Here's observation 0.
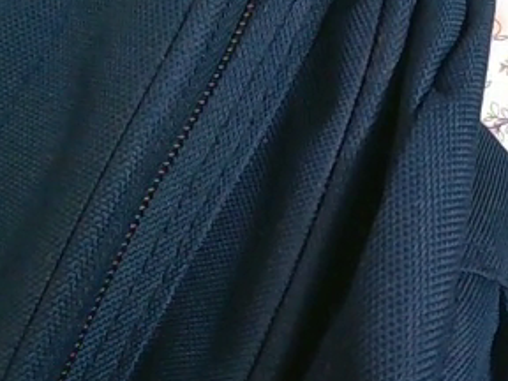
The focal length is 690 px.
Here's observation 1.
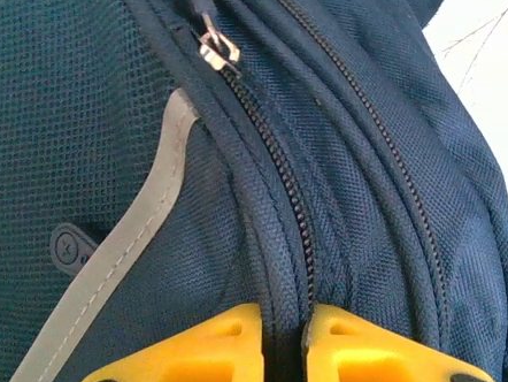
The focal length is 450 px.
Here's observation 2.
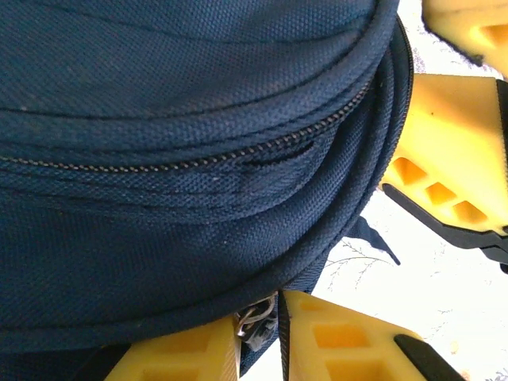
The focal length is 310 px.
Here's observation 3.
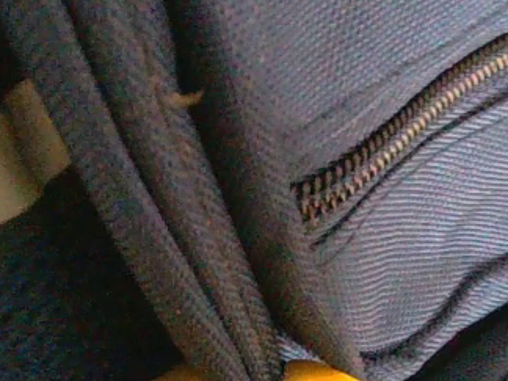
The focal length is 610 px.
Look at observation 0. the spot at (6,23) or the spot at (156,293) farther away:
spot at (6,23)
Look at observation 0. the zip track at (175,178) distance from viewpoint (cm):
11.3
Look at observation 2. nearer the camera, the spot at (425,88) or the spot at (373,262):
spot at (425,88)
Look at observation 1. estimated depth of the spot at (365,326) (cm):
8.0
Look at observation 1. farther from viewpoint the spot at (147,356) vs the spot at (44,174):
spot at (44,174)
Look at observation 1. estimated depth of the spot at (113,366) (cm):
7.1
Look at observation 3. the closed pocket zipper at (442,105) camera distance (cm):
11.0
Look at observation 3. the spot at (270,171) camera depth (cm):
7.9
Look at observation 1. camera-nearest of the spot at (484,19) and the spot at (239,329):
spot at (239,329)
